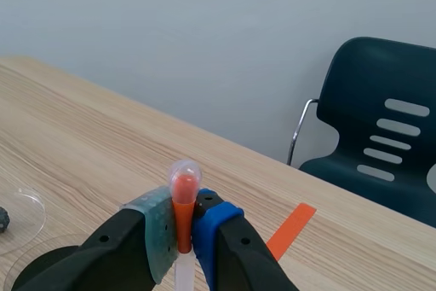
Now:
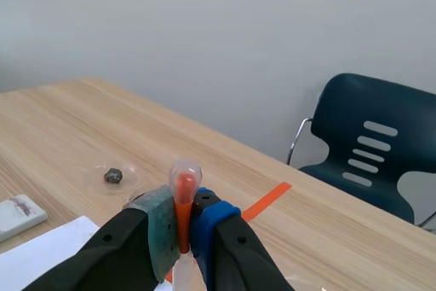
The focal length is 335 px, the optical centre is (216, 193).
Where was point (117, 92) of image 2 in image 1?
[45, 75]
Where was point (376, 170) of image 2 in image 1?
[400, 160]
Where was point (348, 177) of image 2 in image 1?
[364, 171]
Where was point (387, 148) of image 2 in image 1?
[416, 132]
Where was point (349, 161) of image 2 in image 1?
[365, 151]
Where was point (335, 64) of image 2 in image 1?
[343, 28]
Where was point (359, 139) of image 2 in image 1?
[379, 123]
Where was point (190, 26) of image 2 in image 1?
out of view
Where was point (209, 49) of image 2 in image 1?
[179, 14]
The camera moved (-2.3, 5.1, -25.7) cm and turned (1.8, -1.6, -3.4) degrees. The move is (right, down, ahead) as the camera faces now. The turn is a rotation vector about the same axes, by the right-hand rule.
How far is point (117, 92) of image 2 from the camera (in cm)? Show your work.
Same point in image 1: (45, 75)
Lens distortion: small
Without the rotation = (45, 75) rotated by (-1.8, 1.6, 3.4) degrees = (65, 79)
Shift in x = 65 - 117 = -52 px
Pixels from centre = 65 - 216 = -151 px
Depth = (focal length * move right - pixels from centre * move ahead) / shift = (335 * (-2.3) - (-151) * (-25.7)) / (-52) = (-770.5 - 3880.7) / (-52) = -4651.2 / (-52) = 89.4 cm
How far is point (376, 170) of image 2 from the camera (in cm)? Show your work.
Same point in image 1: (400, 160)
Lens distortion: small
Without the rotation = (400, 160) rotated by (-1.8, 1.6, 3.4) degrees = (413, 182)
Shift in x = 413 - 376 = 37 px
Pixels from centre = 413 - 216 = 197 px
Depth = (focal length * move right - pixels from centre * move ahead) / shift = (335 * (-2.3) - 197 * (-25.7)) / 37 = (-770.5 - (-5062.9)) / 37 = 4292.4 / 37 = 116.0 cm
